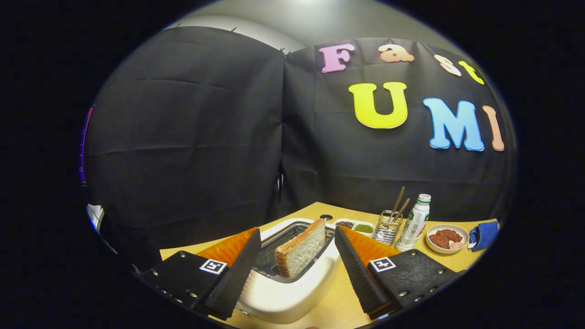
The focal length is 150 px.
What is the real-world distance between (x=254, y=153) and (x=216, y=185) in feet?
0.987

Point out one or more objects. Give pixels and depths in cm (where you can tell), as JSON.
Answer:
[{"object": "wire holder", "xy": [387, 228]}, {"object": "small divided dish", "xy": [354, 225], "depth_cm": 46.5}, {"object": "wooden table", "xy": [457, 262]}, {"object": "blue cloth", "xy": [483, 235]}, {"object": "bottle", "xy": [413, 223], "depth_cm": 27.2}, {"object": "white toaster", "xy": [292, 292]}]

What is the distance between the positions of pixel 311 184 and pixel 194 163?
659mm

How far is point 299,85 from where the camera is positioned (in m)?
0.908

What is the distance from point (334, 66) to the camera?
2.505 ft

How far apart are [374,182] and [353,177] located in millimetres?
120

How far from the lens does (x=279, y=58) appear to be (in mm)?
893

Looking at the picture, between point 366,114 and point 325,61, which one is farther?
point 325,61

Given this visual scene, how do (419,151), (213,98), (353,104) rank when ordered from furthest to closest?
(353,104) > (213,98) > (419,151)

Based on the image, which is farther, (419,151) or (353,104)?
(353,104)

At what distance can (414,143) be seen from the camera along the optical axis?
545mm

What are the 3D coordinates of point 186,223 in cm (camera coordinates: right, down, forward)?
(-56.0, 30.7, 55.9)

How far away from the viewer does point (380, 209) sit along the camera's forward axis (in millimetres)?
653

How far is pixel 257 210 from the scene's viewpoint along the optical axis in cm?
86.5

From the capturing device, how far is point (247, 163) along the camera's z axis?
0.807 m

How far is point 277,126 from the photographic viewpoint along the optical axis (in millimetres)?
949

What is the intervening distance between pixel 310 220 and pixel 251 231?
0.459ft

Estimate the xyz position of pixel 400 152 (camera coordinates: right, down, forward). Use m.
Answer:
(0.494, -0.098, 0.592)
